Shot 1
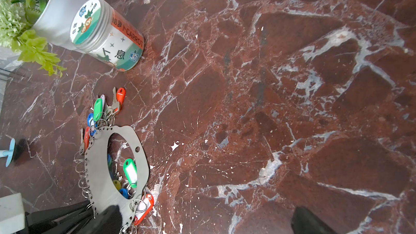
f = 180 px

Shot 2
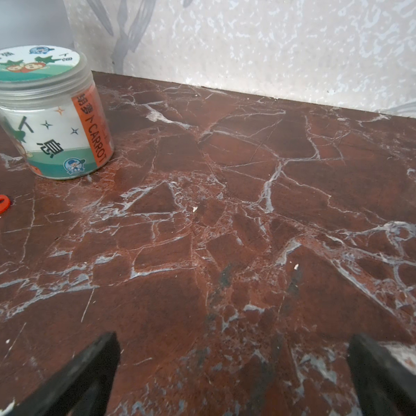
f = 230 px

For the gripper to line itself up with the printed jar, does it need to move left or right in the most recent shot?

Left

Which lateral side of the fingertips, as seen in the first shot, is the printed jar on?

Left

